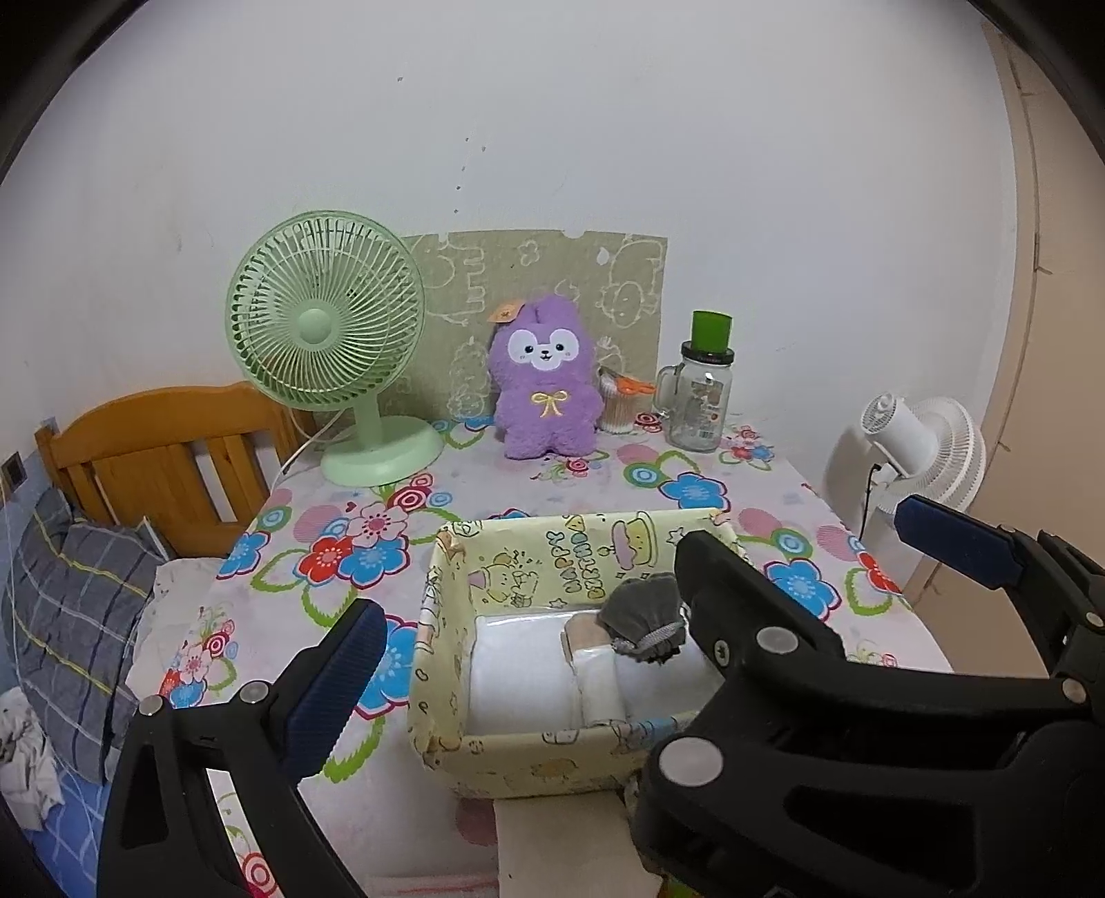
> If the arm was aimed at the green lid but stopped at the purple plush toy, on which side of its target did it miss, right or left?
Left
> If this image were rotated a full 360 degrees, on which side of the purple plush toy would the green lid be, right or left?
Right
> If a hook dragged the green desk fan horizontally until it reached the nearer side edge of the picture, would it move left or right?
Left
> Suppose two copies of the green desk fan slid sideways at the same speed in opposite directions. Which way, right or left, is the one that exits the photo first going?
Left
